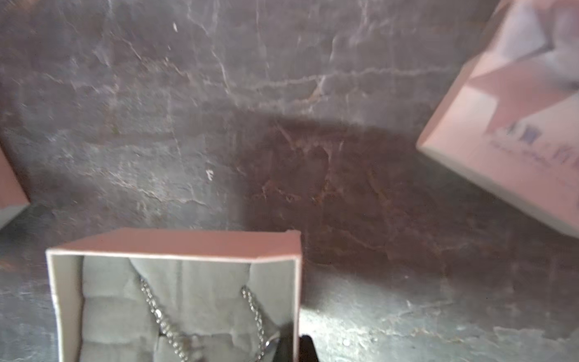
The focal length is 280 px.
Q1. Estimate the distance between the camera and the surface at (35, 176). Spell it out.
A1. seven inches

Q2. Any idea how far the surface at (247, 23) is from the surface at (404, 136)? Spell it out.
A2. four inches

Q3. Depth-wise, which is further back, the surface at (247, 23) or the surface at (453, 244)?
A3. the surface at (247, 23)

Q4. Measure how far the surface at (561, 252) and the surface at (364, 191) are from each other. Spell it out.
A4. four inches

